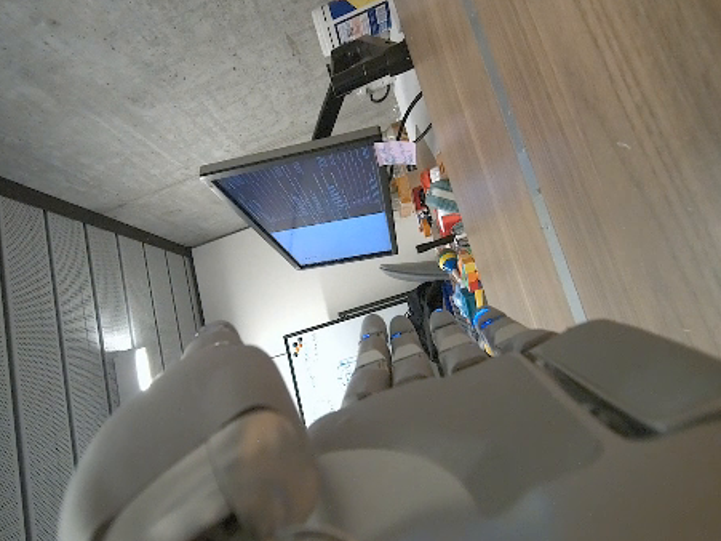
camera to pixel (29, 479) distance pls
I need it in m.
1.290 m or so.
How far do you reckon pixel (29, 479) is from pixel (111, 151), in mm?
approx 1291 mm
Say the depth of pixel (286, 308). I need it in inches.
Roughly 100.3 in from the viewpoint.
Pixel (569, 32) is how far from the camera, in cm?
Depth: 19.6 cm.
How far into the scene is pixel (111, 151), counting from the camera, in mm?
Its depth is about 1539 mm.
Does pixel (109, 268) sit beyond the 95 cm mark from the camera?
yes
